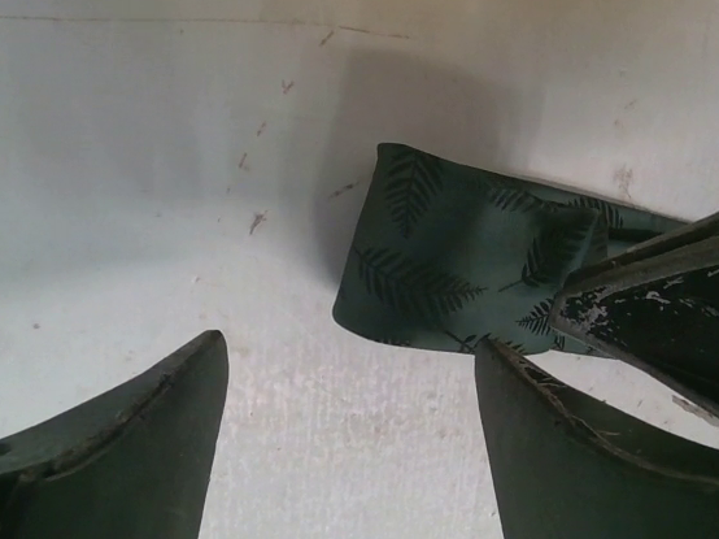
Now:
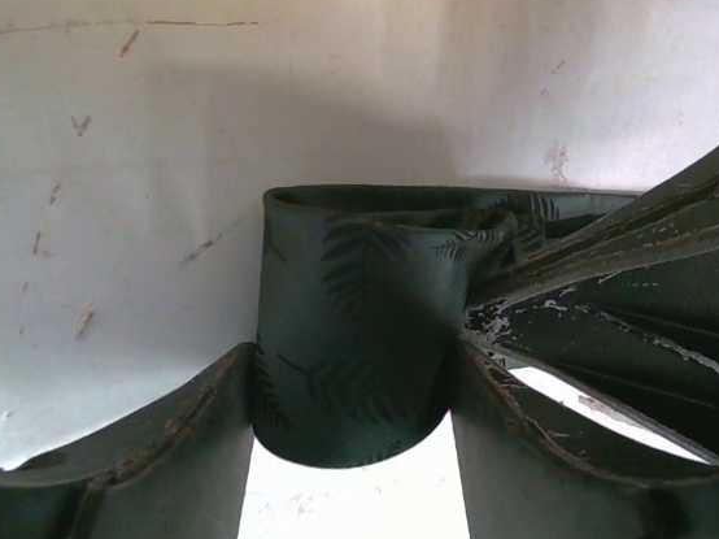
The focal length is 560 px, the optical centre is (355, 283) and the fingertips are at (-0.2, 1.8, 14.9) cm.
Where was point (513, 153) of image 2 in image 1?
[585, 165]
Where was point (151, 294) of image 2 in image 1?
[303, 213]
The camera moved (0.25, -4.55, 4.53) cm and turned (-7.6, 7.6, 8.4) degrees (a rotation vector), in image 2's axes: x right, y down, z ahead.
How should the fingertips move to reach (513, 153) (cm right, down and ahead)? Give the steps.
Match in image 1: (585, 165)
Lens distortion: small
With the camera's turn undone = (585, 165) rotated by (7.6, -7.6, -8.4) degrees = (485, 64)
Parallax in y = 64 - 153 = -89 px
Pixels from centre = 64 - 283 = -219 px
Depth = (focal length · move down - pixels from centre · move ahead) / parallax = (560 · (-4.55) - (-219) · 4.53) / (-89) = (-2548 - (-992.07)) / (-89) = -1555.93 / (-89) = 17.5 cm
Right of the camera = (x - centre x) · depth / focal length = (513 - 355) · 17.5 / 560 = 4.9 cm
Down from the camera = (y - centre y) · depth / focal length = (153 - 283) · 17.5 / 560 = -4.1 cm
From the fingertips = (right, down, depth) - fingertips = (4.9, -4.1, 17.5) - (-0.2, 1.8, 14.9) = (5.1, -5.9, 2.6) cm
Would closing now pinch that exact spot? no
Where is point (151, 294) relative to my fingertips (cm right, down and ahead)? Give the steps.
Match in image 1: (303, 213)
Lens distortion: small
With the camera's turn undone = (303, 213) rotated by (7.6, -7.6, -8.4) degrees = (209, 148)
Parallax in y = 148 - 294 = -146 px
Pixels from centre = 148 - 283 = -135 px
Depth = (focal length · move down - pixels from centre · move ahead) / parallax = (560 · (-4.55) - (-135) · 4.53) / (-146) = (-2548 - (-611.55)) / (-146) = -1936.45 / (-146) = 13.3 cm
Right of the camera = (x - centre x) · depth / focal length = (151 - 355) · 13.3 / 560 = -4.8 cm
Down from the camera = (y - centre y) · depth / focal length = (294 - 283) · 13.3 / 560 = 0.3 cm
From the fingertips = (right, down, depth) - fingertips = (-4.8, 0.3, 13.3) - (-0.2, 1.8, 14.9) = (-4.6, -1.5, -1.6) cm
Would closing now pinch that exact spot? no
